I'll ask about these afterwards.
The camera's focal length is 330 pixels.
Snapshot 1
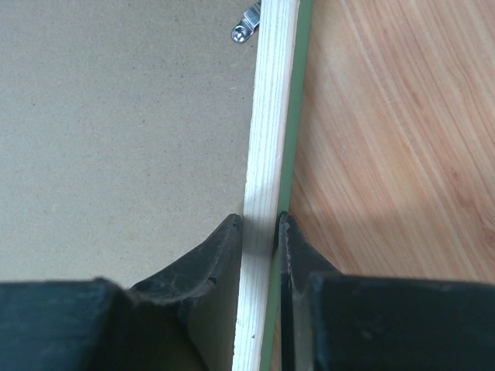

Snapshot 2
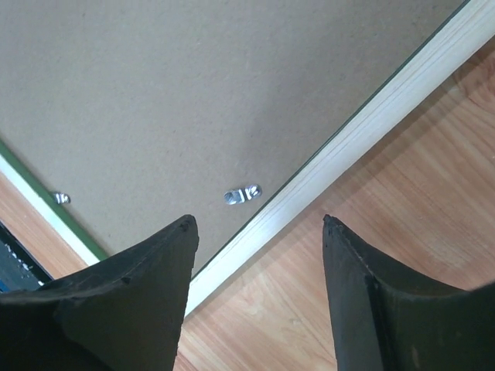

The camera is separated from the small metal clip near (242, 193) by 20 cm.
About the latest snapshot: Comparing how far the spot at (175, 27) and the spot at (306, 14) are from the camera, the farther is the spot at (175, 27).
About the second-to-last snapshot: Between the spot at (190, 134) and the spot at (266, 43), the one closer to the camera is the spot at (266, 43).
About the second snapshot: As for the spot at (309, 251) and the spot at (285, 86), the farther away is the spot at (309, 251).
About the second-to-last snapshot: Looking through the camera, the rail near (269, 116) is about 13 cm away.
